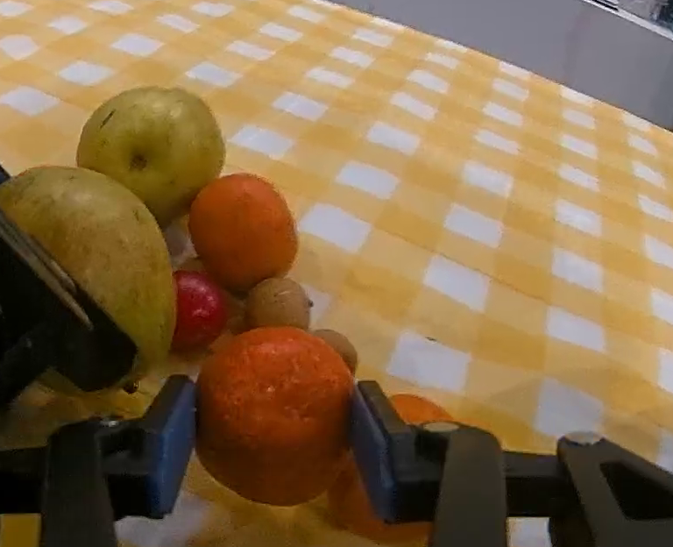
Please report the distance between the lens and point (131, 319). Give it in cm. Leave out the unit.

16.4

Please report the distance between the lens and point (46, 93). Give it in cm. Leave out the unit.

34.7

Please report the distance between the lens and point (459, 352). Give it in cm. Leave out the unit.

27.0

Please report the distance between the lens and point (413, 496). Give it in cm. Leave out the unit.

9.9

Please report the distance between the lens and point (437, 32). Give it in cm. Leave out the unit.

167.7

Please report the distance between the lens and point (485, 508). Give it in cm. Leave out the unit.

7.6

